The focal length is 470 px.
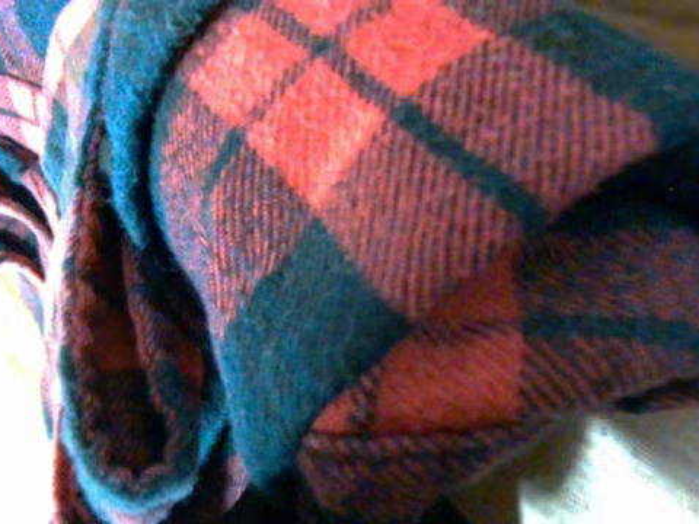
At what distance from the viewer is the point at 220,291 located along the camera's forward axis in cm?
6.9

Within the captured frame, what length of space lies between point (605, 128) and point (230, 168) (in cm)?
4.8

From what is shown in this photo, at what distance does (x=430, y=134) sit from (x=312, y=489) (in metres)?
0.046

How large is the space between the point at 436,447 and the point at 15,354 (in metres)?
0.352

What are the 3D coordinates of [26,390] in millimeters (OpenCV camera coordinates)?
(-221, 88, 312)

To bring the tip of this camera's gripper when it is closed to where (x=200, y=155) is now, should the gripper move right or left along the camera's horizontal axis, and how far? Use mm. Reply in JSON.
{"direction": "left", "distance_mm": 18}

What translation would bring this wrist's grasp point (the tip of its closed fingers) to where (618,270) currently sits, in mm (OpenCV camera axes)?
(38, -33, -36)

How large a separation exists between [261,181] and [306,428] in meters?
0.034

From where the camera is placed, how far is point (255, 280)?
0.218 ft

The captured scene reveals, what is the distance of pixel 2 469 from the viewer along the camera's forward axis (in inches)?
15.47

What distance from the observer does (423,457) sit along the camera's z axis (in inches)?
2.30

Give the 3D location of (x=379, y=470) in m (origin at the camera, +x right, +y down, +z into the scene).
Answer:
(0.004, 0.026, 0.059)

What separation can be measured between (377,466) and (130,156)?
0.063 meters

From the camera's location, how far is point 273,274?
6.6cm

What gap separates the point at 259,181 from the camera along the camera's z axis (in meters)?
0.067

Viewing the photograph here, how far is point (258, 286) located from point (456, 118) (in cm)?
3.4

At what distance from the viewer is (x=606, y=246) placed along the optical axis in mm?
60

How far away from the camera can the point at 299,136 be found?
0.066 meters

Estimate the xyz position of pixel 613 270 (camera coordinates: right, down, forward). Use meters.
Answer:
(0.033, 0.001, 0.059)

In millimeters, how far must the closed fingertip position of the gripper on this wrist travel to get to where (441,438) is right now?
41

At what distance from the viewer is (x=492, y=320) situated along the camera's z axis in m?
0.061
